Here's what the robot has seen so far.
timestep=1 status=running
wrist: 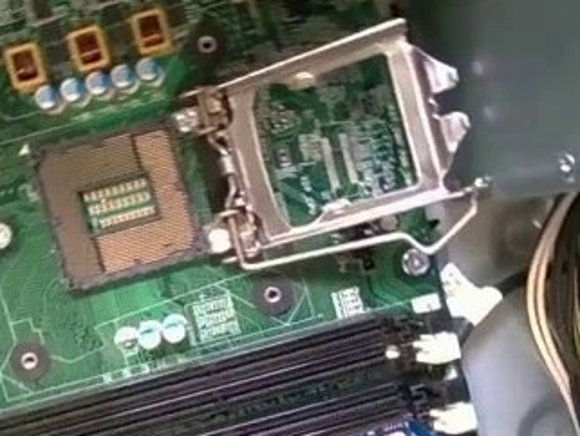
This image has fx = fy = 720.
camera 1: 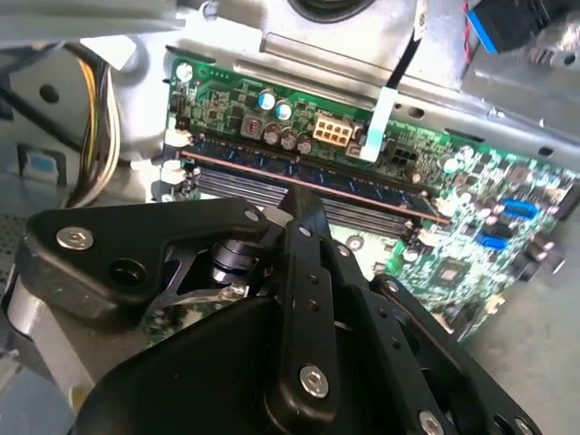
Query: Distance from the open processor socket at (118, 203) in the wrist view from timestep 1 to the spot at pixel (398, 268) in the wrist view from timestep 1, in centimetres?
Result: 8.5
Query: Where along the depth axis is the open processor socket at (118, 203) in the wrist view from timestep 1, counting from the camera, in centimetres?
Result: 20.7
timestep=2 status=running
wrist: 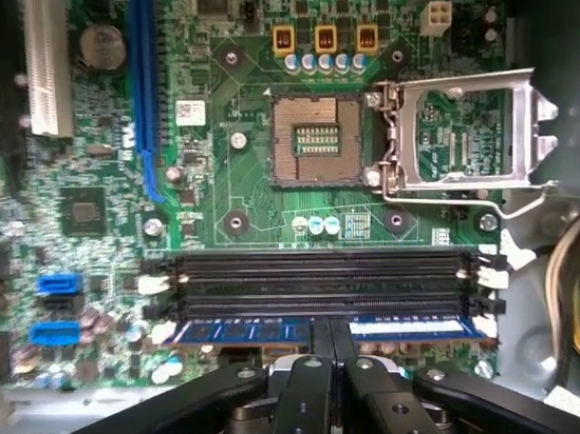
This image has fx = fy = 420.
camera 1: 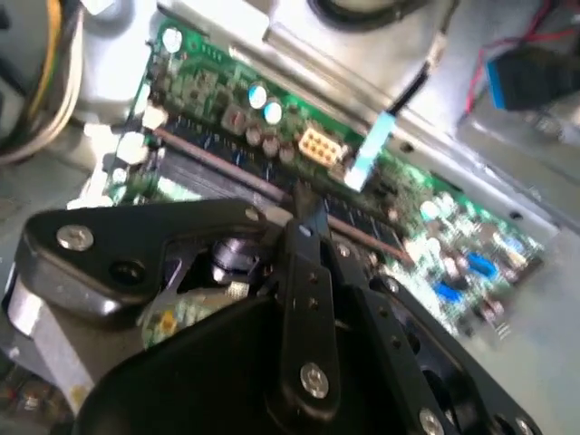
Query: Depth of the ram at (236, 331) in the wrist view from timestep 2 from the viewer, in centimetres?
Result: 18.6
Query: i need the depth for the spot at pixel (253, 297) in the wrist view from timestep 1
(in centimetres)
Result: 21.2
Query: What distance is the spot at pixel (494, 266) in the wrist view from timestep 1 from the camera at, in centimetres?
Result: 23.2
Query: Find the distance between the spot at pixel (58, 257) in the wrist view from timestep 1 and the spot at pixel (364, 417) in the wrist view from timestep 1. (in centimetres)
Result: 10.1
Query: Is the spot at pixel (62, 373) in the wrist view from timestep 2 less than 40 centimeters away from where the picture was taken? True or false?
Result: true
